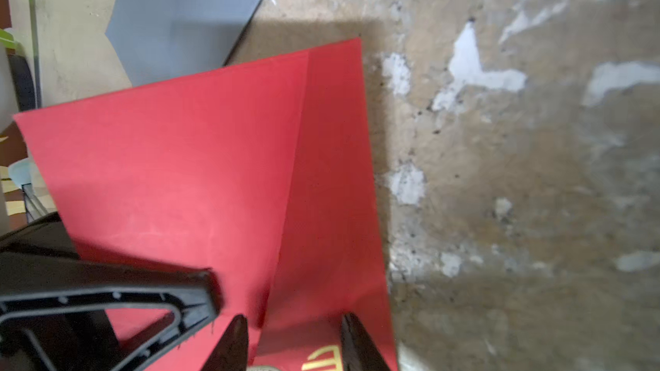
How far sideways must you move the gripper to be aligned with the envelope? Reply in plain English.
Roughly 0.027 meters to the left.

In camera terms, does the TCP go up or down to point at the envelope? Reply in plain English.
Should be up.

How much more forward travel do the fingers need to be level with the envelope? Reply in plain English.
Roughly 0.017 meters.

